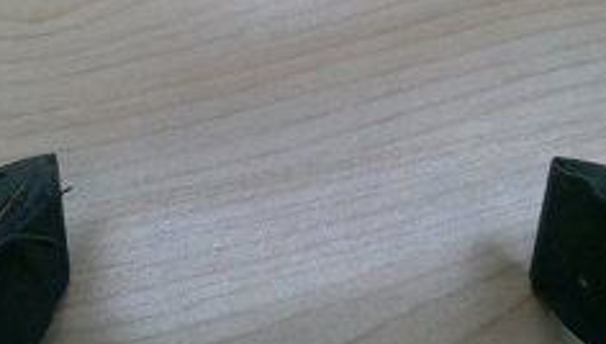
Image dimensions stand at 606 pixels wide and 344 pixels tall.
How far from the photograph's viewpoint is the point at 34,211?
75 millimetres

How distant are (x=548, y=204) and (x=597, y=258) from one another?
0.036ft

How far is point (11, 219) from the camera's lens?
0.07 meters

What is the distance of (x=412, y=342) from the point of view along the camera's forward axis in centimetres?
9.7

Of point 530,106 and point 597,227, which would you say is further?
point 530,106

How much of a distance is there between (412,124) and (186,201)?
0.05m

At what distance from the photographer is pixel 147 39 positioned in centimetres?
12.1

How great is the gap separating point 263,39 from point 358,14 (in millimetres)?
23

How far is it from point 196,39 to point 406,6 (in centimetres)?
4.9

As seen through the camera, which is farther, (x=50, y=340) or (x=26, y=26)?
(x=26, y=26)

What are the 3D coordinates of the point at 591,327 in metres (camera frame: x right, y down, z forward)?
(0.039, 0.021, 0.080)

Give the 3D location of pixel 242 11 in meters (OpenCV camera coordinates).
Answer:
(-0.014, -0.036, 0.126)

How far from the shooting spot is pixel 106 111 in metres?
0.11

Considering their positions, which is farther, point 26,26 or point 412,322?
point 26,26

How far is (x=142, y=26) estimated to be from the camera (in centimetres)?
12.2

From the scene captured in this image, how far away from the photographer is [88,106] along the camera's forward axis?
0.367 ft

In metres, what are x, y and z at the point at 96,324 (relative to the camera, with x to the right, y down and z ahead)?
(-0.036, 0.026, 0.093)

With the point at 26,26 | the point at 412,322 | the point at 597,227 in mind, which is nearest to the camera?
the point at 597,227

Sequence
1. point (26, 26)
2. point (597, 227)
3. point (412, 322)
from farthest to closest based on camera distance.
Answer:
point (26, 26)
point (412, 322)
point (597, 227)

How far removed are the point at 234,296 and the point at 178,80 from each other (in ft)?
0.16

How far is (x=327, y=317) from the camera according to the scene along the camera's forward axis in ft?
0.32

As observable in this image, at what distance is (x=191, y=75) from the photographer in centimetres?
11.7

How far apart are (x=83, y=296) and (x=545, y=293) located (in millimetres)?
80
